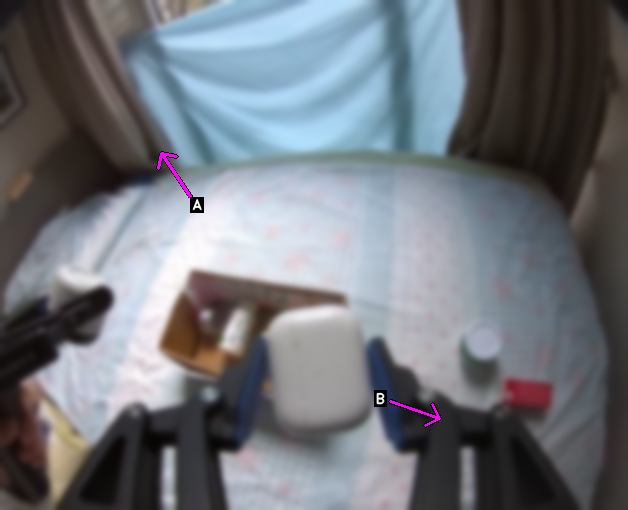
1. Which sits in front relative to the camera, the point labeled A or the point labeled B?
point labeled B
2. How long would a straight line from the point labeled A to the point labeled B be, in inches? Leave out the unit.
54.5
